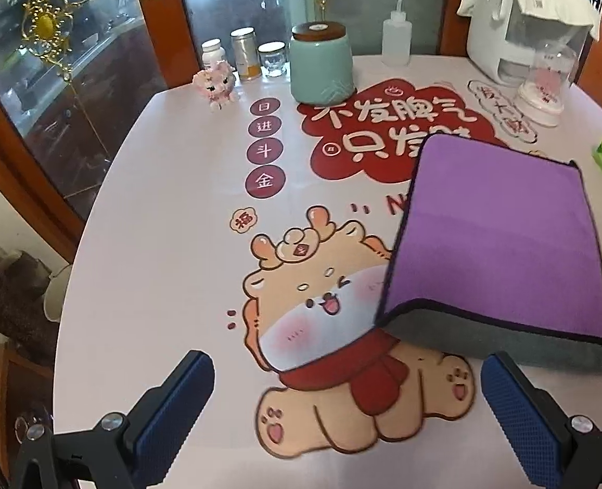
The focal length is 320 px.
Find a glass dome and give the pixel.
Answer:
(547, 86)

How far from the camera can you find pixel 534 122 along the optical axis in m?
0.471

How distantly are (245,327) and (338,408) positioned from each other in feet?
0.405

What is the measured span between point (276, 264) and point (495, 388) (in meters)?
0.286

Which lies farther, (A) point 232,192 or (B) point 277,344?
(A) point 232,192

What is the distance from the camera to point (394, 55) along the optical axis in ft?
1.947

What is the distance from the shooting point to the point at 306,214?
39.2 centimetres

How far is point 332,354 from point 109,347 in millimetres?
268

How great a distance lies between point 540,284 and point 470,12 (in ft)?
2.139

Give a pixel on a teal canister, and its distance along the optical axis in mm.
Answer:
(321,62), 457 mm

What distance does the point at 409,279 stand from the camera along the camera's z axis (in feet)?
1.047

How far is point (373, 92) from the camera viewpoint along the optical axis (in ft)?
1.791

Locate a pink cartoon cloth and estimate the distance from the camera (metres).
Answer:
(164, 249), 0.392 metres

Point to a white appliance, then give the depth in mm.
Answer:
[523,26], 425 mm

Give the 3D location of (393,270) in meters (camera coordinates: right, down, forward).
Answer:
(0.098, 0.027, 0.328)

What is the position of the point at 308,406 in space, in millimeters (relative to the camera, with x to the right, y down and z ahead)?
(3, 146, 266)

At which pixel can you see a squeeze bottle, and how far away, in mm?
[396,36], 555 mm

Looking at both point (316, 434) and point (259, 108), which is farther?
point (259, 108)

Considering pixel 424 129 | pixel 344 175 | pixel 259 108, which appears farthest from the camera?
pixel 259 108

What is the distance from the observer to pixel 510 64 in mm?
496

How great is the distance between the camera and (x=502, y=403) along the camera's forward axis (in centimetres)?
8.2

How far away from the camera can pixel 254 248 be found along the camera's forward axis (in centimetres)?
37.3

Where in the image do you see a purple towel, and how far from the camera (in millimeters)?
(497,234), 335 millimeters
